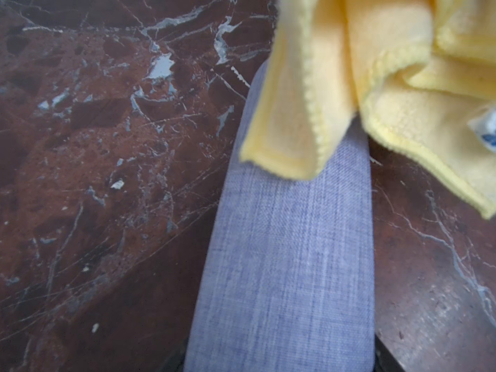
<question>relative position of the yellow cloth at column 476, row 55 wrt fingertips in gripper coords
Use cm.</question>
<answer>right: 5.1 cm, then up: 9.4 cm, then forward: 1.1 cm</answer>
